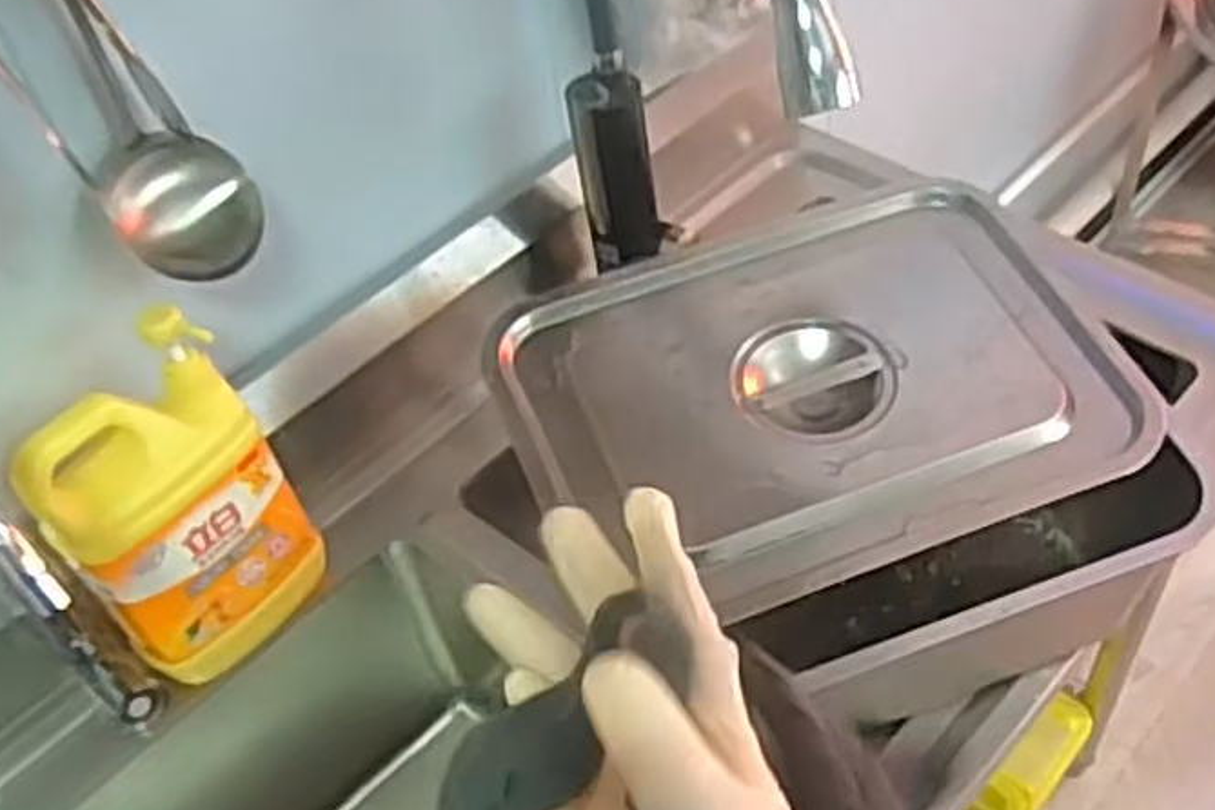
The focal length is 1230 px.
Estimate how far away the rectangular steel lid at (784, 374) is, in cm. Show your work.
Edge pixels: (539, 508), (1073, 305)
True span ≈ 36.7 cm
Apparent span = √((1073 − 539)² + (508 − 305)²) = 571 px
Distance = focal length × true span / apparent span = 1230 × 36.7 / 571 = 79.1 cm
